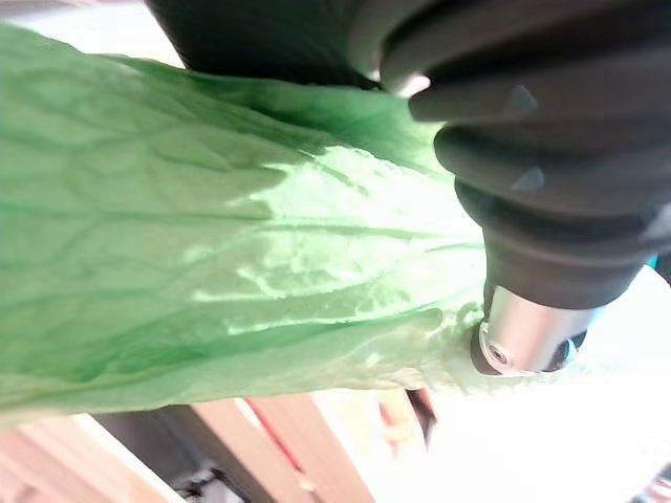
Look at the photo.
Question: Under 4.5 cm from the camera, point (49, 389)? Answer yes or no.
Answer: No

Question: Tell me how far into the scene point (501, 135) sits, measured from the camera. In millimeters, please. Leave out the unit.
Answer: 50

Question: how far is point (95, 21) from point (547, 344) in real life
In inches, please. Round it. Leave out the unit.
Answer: 9

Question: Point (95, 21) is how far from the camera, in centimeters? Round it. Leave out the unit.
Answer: 16

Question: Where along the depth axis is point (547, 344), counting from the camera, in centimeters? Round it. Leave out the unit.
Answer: 9

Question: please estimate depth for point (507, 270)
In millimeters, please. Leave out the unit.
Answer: 75

